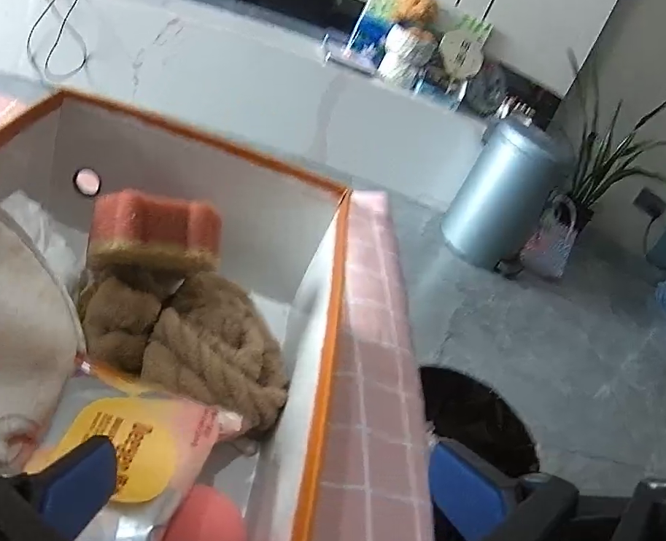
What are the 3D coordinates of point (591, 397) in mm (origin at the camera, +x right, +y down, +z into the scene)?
(675, 311, 1278)

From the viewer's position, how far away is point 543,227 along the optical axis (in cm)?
156.8

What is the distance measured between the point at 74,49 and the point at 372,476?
145.9 cm

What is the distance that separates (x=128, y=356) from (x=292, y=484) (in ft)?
0.413

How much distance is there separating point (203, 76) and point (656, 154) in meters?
1.624

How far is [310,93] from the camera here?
144.8cm

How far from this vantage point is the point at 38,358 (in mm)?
228

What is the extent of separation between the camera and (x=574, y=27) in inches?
60.17

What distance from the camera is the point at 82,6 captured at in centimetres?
125.9

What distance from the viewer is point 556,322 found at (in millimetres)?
1475

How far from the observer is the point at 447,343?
1.204m

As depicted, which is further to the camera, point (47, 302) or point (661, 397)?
point (661, 397)

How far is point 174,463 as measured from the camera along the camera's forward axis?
19.8 cm

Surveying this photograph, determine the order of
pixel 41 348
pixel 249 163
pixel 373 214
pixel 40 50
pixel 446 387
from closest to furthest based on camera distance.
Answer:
pixel 41 348 < pixel 249 163 < pixel 373 214 < pixel 446 387 < pixel 40 50

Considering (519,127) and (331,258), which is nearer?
(331,258)

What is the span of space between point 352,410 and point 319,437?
165mm

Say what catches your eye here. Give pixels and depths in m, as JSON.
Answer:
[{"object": "yellow-labelled soft pack", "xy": [137, 445], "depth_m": 0.198}, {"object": "grey bin", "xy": [502, 196], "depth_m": 1.405}, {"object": "dark round stool", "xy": [473, 407], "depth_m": 0.725}, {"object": "pink ball", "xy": [204, 536], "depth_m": 0.212}, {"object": "pink checked tablecloth", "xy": [372, 350], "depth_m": 0.425}, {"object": "orange-rimmed white box", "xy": [327, 291], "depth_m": 0.293}]

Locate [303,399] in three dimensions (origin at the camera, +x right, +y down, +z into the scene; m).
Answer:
(-0.014, 0.060, 0.250)
